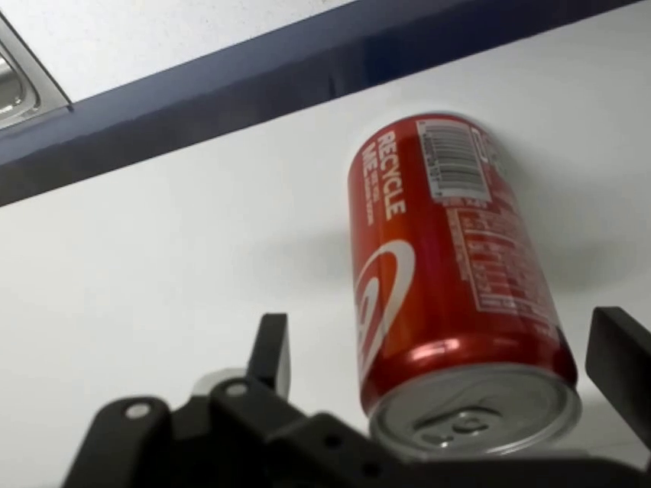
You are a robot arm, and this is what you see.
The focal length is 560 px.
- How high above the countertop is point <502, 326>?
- around 90 mm
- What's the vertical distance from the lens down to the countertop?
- around 168 mm
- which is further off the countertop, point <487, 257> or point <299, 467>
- point <299, 467>
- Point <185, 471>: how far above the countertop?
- around 122 mm
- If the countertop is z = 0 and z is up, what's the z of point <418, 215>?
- around 52 mm
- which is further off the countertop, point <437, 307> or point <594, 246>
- point <437, 307>
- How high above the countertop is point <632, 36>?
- around 0 mm
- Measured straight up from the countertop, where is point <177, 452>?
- around 120 mm
